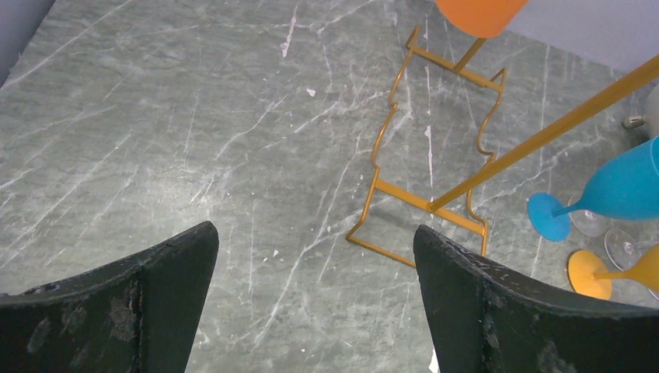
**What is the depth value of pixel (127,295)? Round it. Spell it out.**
Eight centimetres

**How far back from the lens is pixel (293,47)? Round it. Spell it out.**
Forty-seven centimetres

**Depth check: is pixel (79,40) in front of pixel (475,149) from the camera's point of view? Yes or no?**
Yes

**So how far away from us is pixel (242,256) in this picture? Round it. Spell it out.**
Thirty-five centimetres

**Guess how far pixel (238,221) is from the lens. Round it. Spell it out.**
Thirty-six centimetres

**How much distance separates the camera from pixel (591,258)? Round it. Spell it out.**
Forty-eight centimetres

